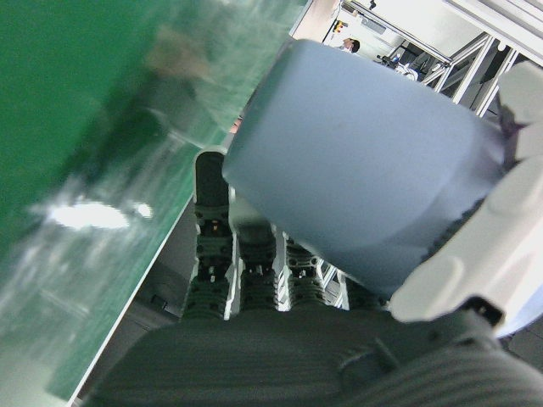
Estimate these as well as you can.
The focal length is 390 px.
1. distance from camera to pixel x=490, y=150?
97 mm
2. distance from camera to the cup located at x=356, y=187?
100 mm
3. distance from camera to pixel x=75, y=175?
90 mm
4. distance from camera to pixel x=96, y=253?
141 mm
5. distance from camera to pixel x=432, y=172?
96 mm
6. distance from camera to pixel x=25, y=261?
90 mm
